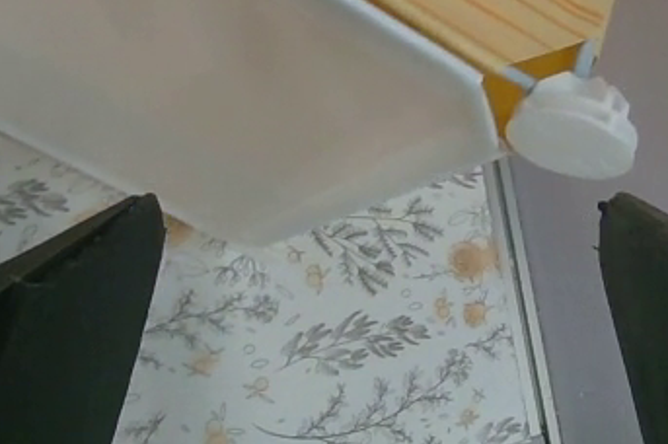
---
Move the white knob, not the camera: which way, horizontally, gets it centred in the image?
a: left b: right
a
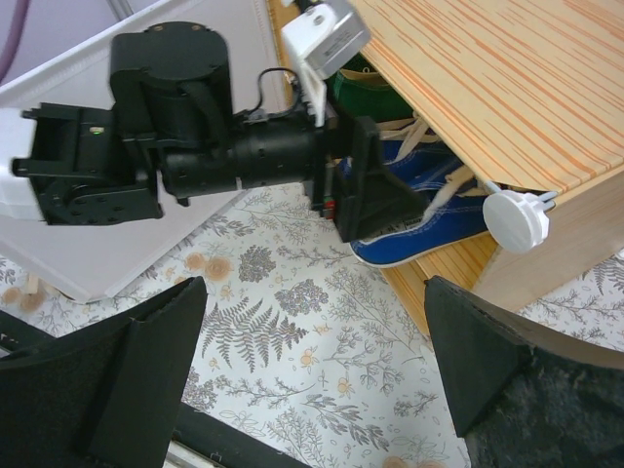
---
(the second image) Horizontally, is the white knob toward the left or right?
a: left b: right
b
